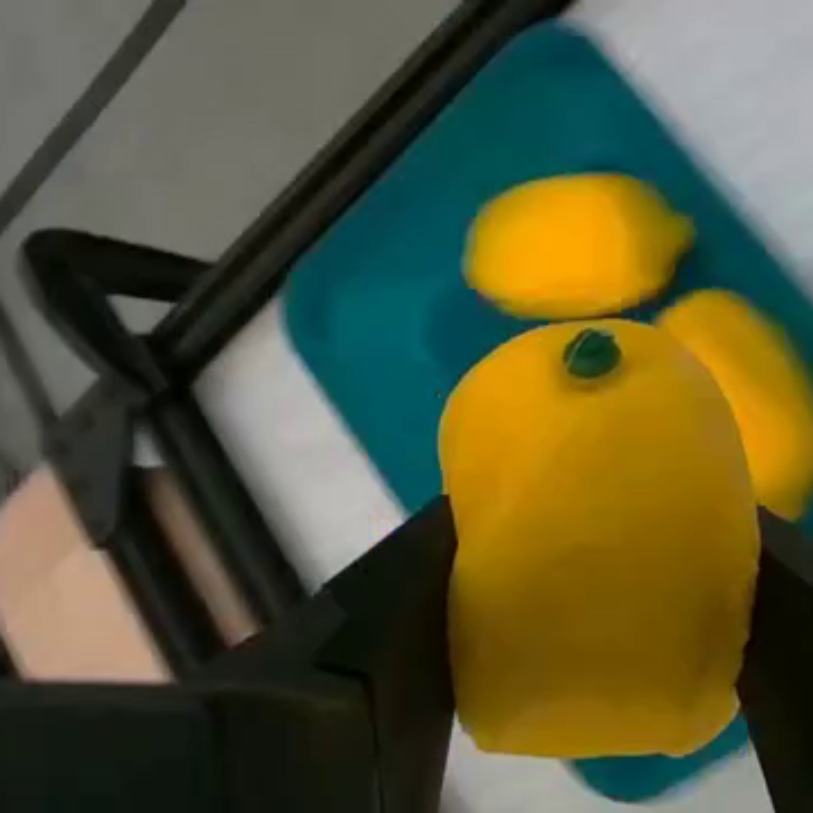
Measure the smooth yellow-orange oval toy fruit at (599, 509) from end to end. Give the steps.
True size: about 5.4 cm
Edges: (589, 324), (613, 752)
Size in the image = sqrt((613 - 589)^2 + (752 - 324)^2) = 429 px
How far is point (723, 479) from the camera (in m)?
0.08
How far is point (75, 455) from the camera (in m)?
0.32
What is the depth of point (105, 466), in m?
0.31
